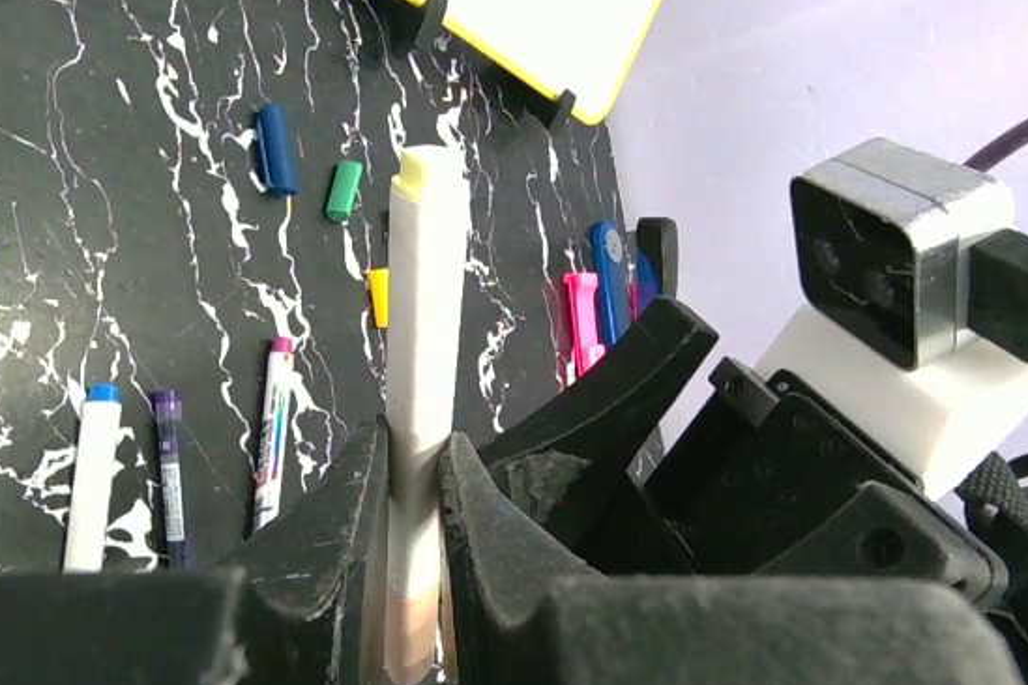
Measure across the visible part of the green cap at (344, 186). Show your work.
Real span ≈ 3.3 cm
Endpoints: (336, 221), (351, 161)
Span in the image = √((351 − 336)² + (221 − 161)²) = 62 px
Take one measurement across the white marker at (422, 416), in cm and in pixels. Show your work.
Real span ≈ 1.2 cm
Endpoints: (387, 415), (452, 417)
Span in the image = √((452 − 387)² + (417 − 415)²) = 65 px
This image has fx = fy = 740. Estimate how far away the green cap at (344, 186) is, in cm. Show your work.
Depth = focal length × real span ÷ span in the image = 740 × 3.3 ÷ 62 = 39.4 cm
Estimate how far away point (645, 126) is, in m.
0.668
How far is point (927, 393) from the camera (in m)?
0.160
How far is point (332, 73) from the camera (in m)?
0.386
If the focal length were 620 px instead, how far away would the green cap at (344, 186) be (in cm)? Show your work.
Depth = focal length × real span ÷ span in the image = 620 × 3.3 ÷ 62 = 33.0 cm
